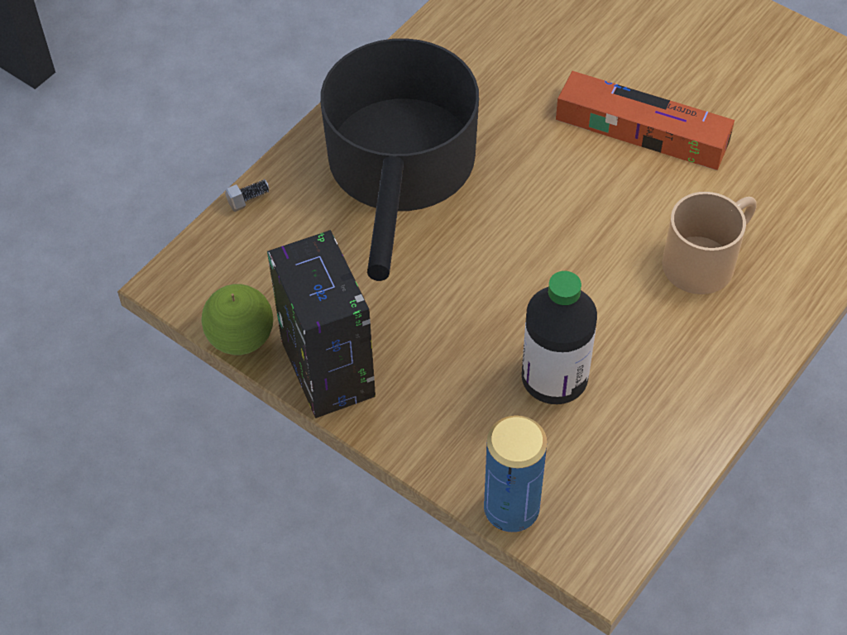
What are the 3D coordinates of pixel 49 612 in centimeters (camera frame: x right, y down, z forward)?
(-58.0, 45.7, 235.8)

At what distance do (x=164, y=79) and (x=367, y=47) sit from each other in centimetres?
140.8

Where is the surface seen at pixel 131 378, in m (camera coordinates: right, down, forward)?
(-0.500, 0.104, 2.599)

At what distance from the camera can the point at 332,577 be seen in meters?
2.385

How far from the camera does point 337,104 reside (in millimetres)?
1692

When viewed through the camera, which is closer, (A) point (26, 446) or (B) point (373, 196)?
(B) point (373, 196)

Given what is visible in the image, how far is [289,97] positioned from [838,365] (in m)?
1.153

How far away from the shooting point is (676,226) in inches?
62.81

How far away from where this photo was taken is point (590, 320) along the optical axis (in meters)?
1.429

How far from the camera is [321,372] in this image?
144.7 centimetres

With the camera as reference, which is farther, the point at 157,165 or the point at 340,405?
the point at 157,165

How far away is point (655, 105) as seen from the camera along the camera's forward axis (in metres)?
1.690

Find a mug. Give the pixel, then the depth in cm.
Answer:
(707, 231), 161.6 cm

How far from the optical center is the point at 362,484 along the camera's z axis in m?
2.478

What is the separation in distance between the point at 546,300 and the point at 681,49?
1.681ft

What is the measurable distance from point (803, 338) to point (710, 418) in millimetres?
141

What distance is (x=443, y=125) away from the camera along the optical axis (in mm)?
1721

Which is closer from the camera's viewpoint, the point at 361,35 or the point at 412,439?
the point at 412,439
